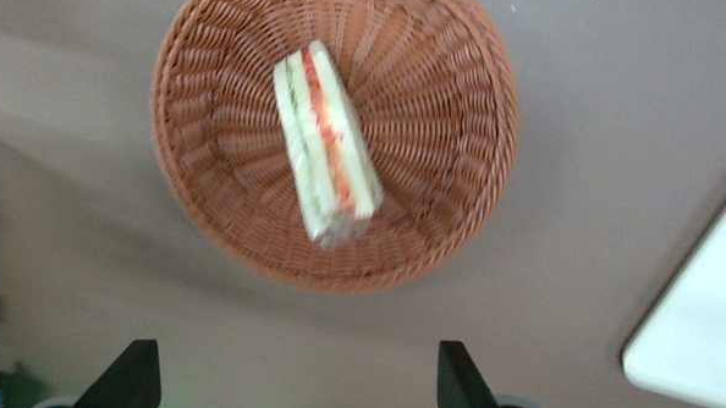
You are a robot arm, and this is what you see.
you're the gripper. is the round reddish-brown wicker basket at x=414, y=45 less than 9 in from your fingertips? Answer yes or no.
no
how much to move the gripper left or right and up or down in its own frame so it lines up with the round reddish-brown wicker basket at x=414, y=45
3.0 in to the right, 5.3 in up
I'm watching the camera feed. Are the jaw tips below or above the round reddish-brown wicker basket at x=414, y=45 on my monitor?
below
